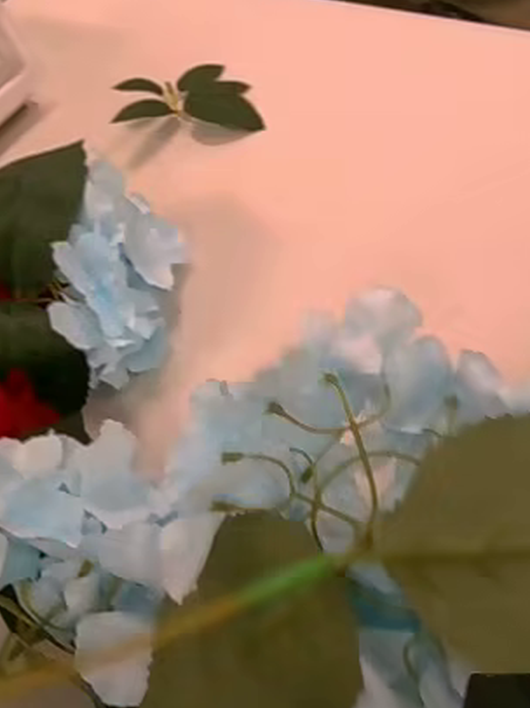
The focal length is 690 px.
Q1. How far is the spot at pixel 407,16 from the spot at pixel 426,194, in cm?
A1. 20.3 cm.

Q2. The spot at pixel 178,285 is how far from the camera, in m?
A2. 0.453 m.

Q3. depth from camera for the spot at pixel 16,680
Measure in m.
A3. 0.319 m.

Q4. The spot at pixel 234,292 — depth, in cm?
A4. 42.8 cm.

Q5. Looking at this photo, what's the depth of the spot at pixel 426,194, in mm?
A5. 415 mm.

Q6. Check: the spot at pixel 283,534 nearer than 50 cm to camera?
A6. Yep.

